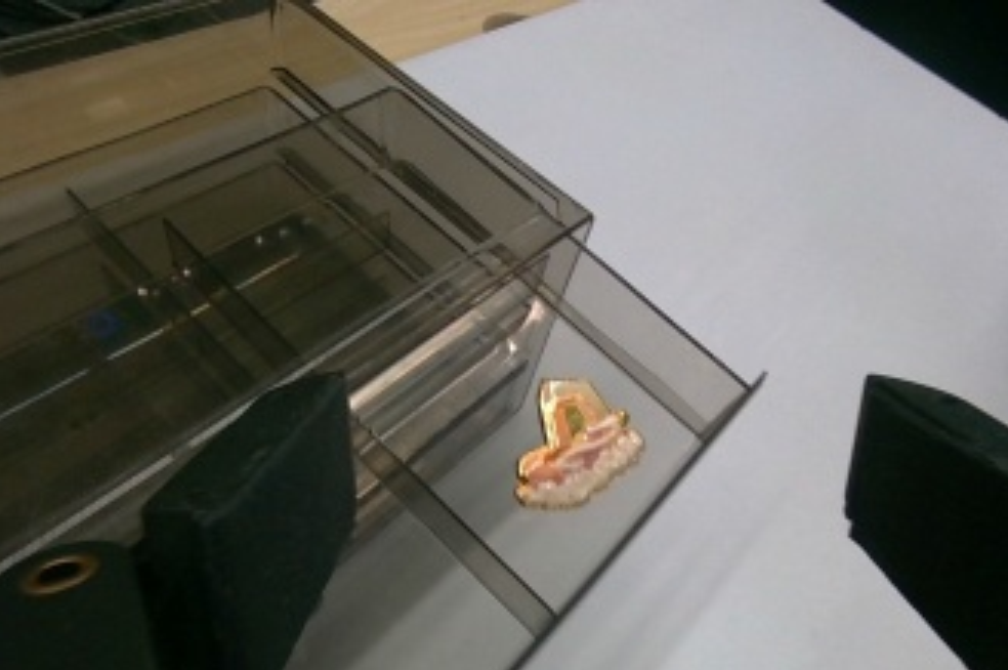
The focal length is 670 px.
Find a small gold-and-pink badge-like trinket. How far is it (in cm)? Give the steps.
Location: (570, 468)
Edge pixels: (565, 509), (597, 394)
Apparent size = √((597 − 565)² + (509 − 394)²) = 119 px
Real size ≈ 3.0 cm
Depth = focal length × real size / apparent size = 670 × 3.0 / 119 = 16.9 cm
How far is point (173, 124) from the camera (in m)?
0.216
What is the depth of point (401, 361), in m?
0.158
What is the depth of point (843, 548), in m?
0.261
